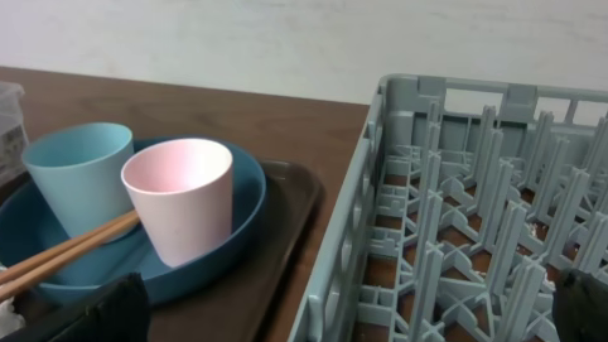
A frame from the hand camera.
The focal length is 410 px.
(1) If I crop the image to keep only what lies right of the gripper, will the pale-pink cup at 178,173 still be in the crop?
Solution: no
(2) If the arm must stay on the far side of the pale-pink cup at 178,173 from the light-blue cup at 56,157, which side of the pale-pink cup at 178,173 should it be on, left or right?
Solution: right
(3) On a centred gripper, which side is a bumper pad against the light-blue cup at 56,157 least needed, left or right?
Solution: right
